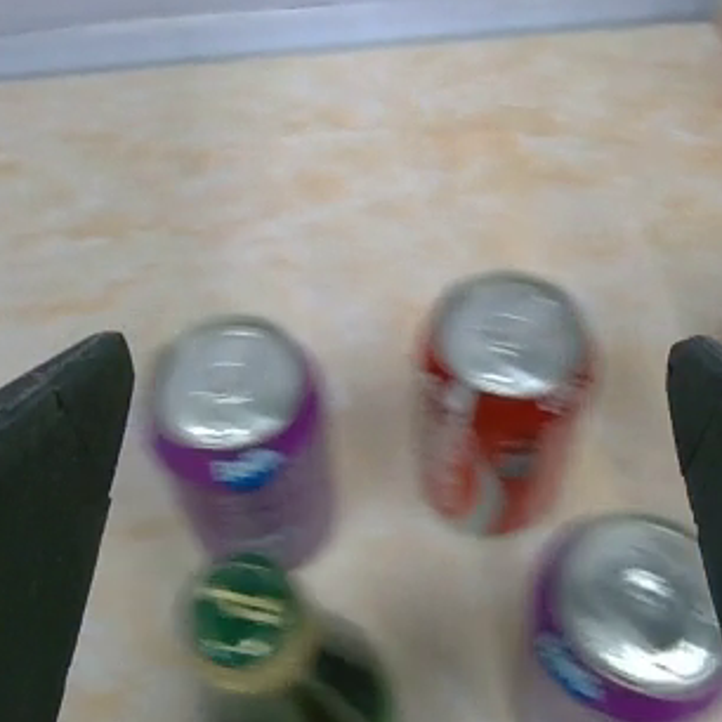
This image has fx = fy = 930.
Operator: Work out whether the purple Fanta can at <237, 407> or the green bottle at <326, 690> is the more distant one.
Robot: the purple Fanta can
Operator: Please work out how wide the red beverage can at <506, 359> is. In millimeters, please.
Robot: 59 mm
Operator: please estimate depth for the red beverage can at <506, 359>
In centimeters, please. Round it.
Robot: 32 cm
